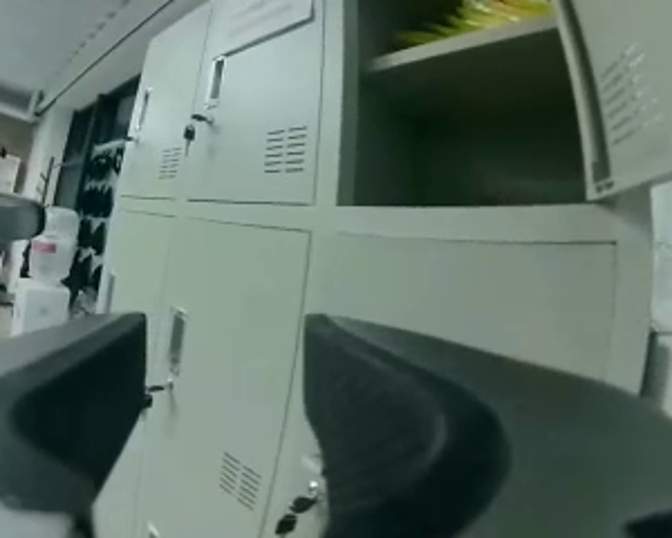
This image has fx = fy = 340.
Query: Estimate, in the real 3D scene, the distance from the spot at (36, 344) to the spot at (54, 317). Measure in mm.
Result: 2281 mm
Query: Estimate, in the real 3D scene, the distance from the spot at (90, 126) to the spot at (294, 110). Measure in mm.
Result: 3476 mm
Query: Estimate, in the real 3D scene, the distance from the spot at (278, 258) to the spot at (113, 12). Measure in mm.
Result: 2689 mm
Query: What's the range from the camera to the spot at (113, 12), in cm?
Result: 163.3 cm
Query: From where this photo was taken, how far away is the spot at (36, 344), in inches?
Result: 2.4 in
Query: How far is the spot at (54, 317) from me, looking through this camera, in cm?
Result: 166.8 cm
